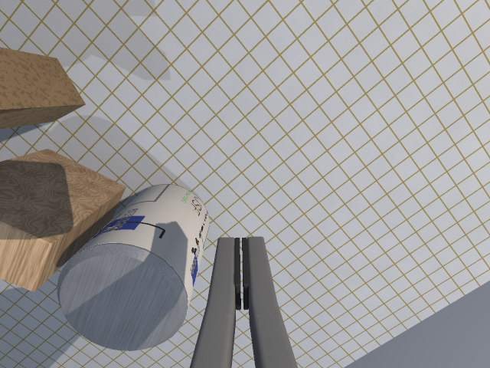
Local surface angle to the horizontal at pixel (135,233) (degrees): 90
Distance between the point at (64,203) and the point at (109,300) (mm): 78
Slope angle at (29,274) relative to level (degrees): 0
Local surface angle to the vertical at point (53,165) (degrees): 0
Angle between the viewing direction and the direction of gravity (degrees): 18
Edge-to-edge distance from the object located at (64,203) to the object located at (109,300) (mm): 11
